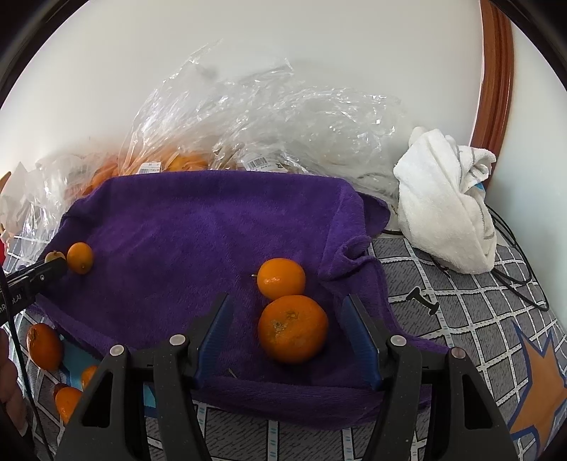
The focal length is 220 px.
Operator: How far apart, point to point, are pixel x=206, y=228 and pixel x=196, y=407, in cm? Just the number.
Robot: 16.1
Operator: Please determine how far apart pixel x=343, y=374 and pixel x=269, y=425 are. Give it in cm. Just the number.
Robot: 5.3
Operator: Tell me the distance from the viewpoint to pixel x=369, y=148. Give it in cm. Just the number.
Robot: 28.7
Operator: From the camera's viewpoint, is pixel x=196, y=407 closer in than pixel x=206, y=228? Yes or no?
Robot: Yes.
